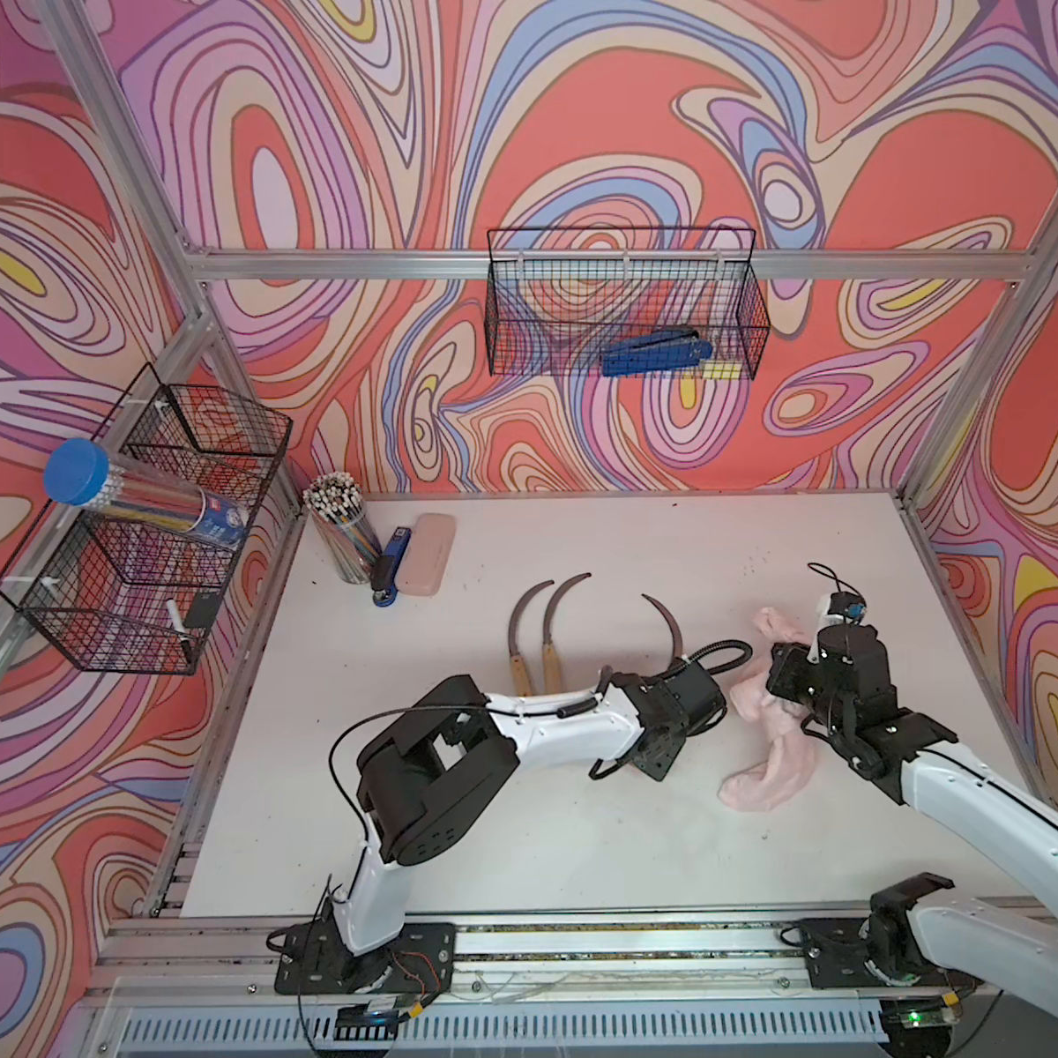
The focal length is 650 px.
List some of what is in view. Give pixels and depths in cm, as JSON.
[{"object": "pink rag", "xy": [788, 772], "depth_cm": 82.3}, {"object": "pink case", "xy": [426, 555], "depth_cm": 109.8}, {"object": "clear tube blue cap", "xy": [80, 473], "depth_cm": 62.7}, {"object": "blue tool in basket", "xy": [666, 350], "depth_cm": 92.4}, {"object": "cup of pencils", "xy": [335, 503], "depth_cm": 96.6}, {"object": "aluminium rail", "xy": [525, 987], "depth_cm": 74.1}]
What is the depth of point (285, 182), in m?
0.847
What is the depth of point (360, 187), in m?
0.857
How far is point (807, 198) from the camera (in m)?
0.875
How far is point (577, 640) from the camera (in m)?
1.020
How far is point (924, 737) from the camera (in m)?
0.611
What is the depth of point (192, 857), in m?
0.840
